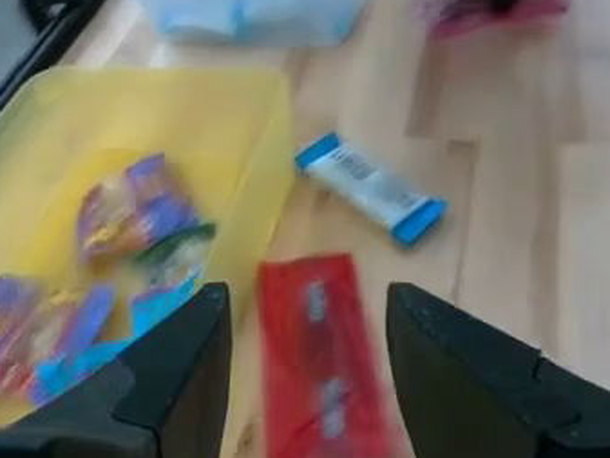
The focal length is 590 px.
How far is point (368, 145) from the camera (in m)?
0.365
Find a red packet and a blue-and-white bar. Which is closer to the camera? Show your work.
Red packet: at (315, 362), depth ≈ 27.6 cm
Blue-and-white bar: at (370, 185), depth ≈ 33.2 cm
Compare the depths: 27.6 < 33.2
Answer: red packet
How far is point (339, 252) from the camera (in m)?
0.320
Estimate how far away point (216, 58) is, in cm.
46.6
